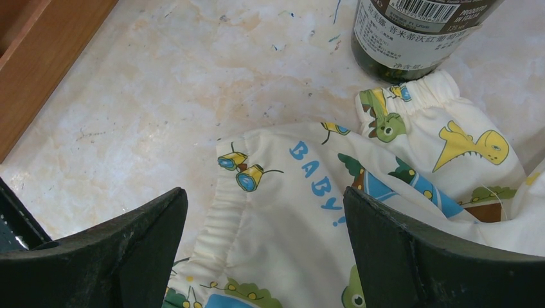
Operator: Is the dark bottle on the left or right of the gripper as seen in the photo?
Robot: right
